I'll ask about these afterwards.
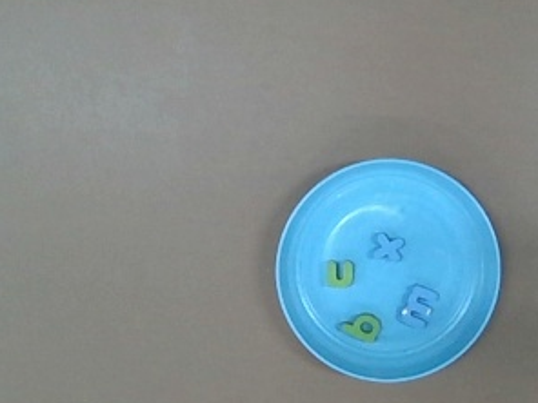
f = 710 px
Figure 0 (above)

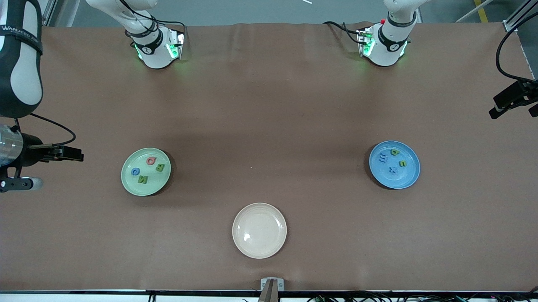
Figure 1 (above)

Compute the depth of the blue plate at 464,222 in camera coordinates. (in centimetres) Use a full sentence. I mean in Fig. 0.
Seen from the camera, the blue plate at 464,222 lies at a depth of 64.2 centimeters.
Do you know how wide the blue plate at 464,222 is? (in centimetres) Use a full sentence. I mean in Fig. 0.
The span of the blue plate at 464,222 from edge to edge is 20.1 centimeters.
